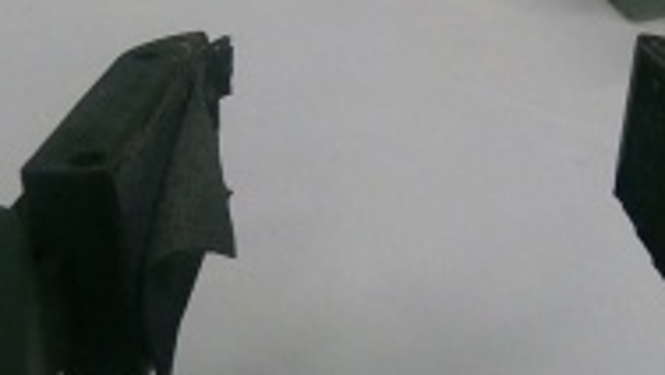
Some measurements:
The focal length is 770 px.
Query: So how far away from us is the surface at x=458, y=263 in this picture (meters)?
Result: 0.172
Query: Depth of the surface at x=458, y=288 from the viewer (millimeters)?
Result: 168
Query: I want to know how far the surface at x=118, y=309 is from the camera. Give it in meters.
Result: 0.081
